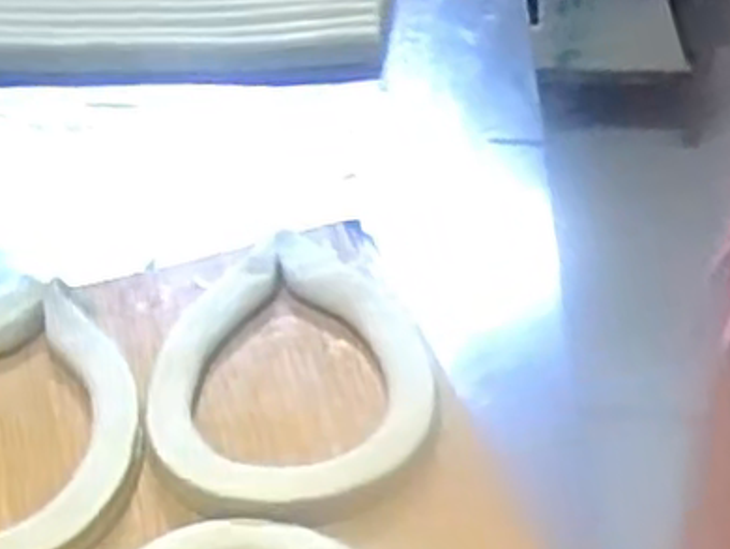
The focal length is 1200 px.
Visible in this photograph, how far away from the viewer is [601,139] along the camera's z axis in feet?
7.199

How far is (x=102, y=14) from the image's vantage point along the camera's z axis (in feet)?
2.830

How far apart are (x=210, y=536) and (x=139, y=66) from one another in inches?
16.05

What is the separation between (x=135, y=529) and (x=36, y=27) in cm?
43.3

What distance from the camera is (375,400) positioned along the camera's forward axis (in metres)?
0.620

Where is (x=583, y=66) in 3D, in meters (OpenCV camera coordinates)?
(0.366, -0.348, 1.994)

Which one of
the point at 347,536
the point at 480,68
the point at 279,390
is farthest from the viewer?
the point at 480,68

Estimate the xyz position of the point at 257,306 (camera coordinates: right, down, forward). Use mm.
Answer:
(-58, 17, 655)

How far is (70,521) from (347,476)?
12.6cm

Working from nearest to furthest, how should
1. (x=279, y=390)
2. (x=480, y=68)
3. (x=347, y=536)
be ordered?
1. (x=347, y=536)
2. (x=279, y=390)
3. (x=480, y=68)

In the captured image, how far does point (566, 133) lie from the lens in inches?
83.92

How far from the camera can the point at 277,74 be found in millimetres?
846

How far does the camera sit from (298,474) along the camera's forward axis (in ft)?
1.827

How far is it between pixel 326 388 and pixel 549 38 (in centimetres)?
143.9

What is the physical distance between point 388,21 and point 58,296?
14.33 inches

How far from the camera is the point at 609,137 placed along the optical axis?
2.197m

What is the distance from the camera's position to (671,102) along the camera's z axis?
7.150ft

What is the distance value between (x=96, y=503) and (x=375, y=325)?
17.3cm

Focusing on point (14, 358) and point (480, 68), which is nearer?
point (14, 358)

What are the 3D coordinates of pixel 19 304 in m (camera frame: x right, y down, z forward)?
(-0.181, 0.015, 0.634)

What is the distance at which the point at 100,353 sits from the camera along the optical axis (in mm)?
606

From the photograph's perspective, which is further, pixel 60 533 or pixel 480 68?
pixel 480 68

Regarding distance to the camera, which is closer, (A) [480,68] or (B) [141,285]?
(B) [141,285]
